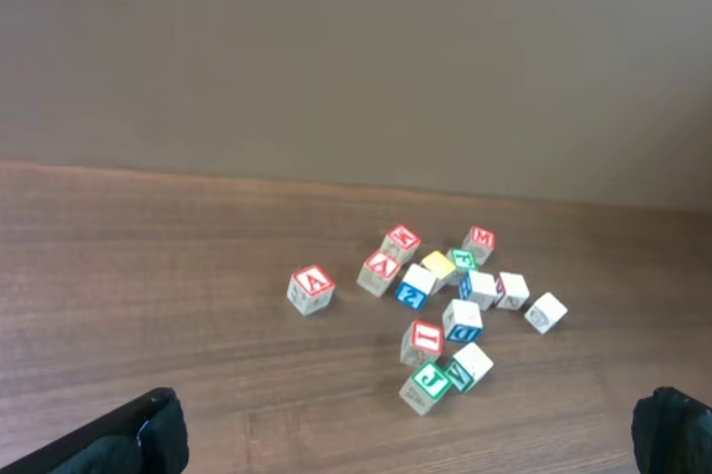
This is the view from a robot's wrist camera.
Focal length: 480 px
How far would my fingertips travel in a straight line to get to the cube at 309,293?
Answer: About 351 mm.
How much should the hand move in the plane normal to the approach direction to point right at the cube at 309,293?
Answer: 97 mm left; 159 mm down.
